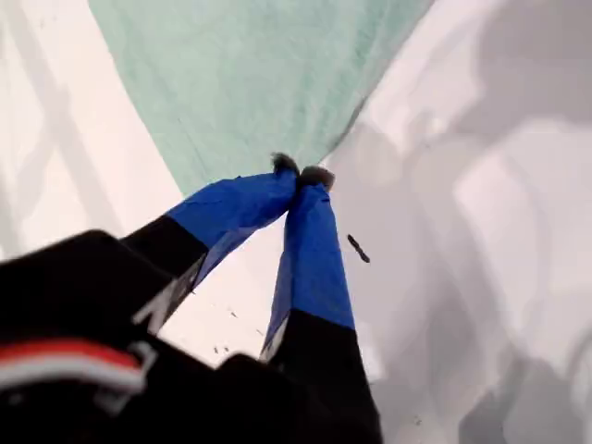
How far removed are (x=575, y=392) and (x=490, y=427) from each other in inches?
1.43

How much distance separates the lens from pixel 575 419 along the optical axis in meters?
0.165

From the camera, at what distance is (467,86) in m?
0.185

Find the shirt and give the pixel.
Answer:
(251, 83)

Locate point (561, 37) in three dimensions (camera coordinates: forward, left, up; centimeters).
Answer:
(16.5, -9.7, 6.7)

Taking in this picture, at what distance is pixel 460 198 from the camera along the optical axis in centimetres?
18.9

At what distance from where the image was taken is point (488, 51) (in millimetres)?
180

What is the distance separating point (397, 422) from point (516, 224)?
0.342ft

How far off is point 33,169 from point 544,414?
46.9cm

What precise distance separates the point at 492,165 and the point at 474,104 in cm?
2.5

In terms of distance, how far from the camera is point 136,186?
1.137 feet

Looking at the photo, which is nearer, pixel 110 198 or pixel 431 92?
pixel 431 92

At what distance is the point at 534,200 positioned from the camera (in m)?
0.172

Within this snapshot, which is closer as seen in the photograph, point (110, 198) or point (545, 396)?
point (545, 396)

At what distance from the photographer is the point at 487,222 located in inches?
7.21

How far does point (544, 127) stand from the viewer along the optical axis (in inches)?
6.66

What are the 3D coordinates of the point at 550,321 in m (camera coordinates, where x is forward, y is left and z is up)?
(0.170, -0.096, -0.037)
